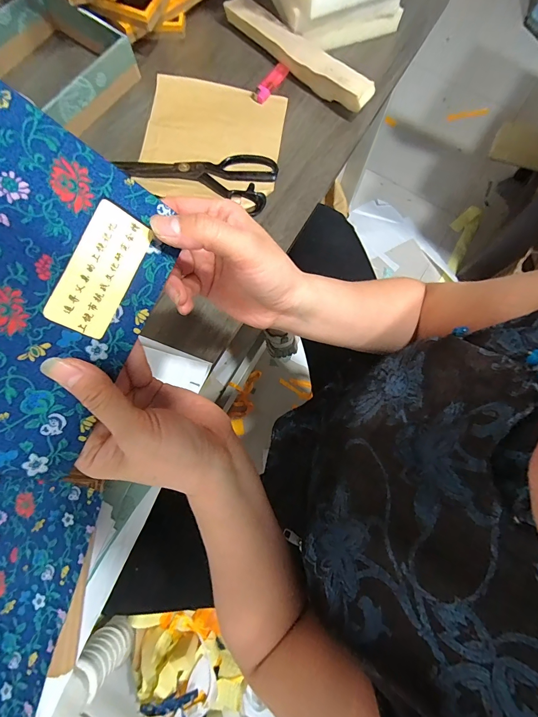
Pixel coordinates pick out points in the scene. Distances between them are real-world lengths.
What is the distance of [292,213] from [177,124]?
0.758 feet

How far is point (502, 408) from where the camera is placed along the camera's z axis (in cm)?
20.3

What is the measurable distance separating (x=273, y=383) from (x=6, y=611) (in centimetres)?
89.0

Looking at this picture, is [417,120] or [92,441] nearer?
[92,441]

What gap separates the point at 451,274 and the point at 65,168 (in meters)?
1.34

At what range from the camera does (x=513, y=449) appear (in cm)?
18.9

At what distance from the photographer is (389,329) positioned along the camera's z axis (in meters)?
0.35

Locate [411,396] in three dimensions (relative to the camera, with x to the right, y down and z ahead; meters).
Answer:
(0.118, 0.031, 0.276)

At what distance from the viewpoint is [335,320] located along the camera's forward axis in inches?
11.96

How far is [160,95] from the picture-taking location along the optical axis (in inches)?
20.24

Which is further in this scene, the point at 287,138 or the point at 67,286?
the point at 287,138

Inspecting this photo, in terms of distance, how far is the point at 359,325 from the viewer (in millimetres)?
322

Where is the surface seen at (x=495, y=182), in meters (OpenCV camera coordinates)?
(0.926, -0.721, 1.360)

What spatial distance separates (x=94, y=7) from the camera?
487 mm

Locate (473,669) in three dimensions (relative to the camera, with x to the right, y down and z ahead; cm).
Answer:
(9.8, 14.9, 16.0)

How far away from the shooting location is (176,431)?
0.663 feet

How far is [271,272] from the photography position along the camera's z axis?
0.743 ft

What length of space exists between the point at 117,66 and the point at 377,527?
0.67 m

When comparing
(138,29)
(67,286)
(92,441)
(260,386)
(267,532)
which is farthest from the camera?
(260,386)

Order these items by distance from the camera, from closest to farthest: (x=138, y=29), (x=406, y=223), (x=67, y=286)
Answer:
(x=67, y=286), (x=138, y=29), (x=406, y=223)

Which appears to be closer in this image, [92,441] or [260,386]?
[92,441]

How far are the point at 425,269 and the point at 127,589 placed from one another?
50.26 inches

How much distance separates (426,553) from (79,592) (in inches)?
12.61
